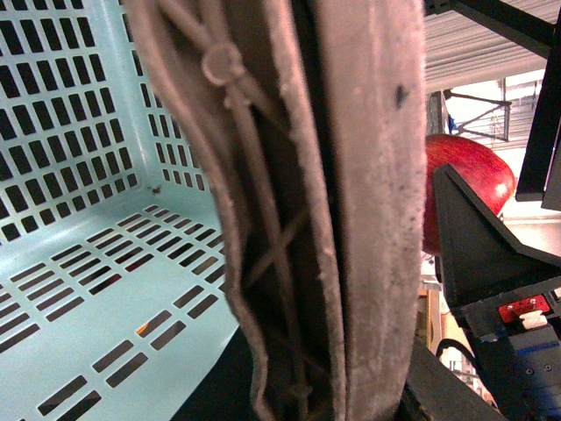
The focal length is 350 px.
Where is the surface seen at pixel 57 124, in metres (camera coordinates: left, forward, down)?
(0.184, 0.287, -0.074)

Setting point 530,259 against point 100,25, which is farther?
point 100,25

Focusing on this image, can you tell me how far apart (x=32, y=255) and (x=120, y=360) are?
0.499ft

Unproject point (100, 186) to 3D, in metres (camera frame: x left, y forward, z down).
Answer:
(0.172, 0.333, -0.027)

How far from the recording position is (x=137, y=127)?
34.0cm

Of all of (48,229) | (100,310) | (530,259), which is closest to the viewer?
(530,259)

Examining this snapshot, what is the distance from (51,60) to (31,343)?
0.687ft

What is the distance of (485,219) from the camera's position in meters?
0.191

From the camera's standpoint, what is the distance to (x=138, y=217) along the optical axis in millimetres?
342

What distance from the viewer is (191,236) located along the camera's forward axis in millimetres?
314

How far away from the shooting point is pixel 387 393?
0.249ft

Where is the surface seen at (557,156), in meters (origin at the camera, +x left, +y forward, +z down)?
(-0.361, 0.450, -0.075)

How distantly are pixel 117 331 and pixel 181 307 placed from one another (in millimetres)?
43

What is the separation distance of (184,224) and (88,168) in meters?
0.101

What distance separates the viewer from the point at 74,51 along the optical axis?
0.278 m

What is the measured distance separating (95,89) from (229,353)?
297 mm

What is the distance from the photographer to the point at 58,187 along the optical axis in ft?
0.996

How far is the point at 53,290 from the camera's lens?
26.9 centimetres

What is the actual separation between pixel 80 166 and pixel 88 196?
0.098 ft

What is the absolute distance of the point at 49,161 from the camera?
0.954 ft

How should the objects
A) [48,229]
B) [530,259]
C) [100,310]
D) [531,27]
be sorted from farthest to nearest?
[531,27]
[48,229]
[100,310]
[530,259]

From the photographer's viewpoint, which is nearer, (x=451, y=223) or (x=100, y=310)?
(x=451, y=223)

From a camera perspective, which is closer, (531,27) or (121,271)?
(121,271)
